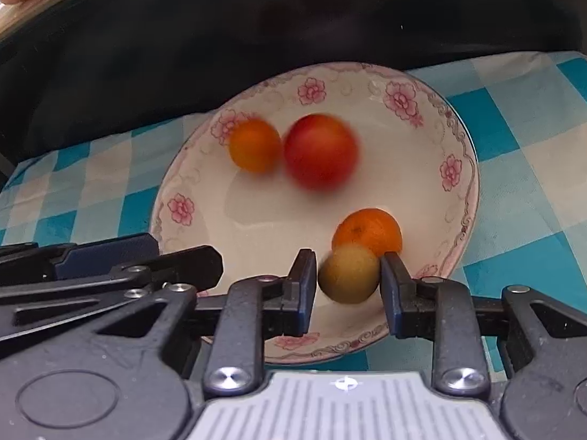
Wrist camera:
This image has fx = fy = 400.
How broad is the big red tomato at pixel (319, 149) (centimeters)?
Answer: 4.2 centimeters.
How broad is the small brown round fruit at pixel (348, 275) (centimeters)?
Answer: 2.0 centimeters.
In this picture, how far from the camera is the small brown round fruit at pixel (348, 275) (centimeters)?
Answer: 13.0 centimeters.
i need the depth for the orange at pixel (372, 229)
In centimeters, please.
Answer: 17.7 centimeters.
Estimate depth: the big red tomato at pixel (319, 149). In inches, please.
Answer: 8.3 inches.
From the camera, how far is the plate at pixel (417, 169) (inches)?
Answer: 8.5 inches.
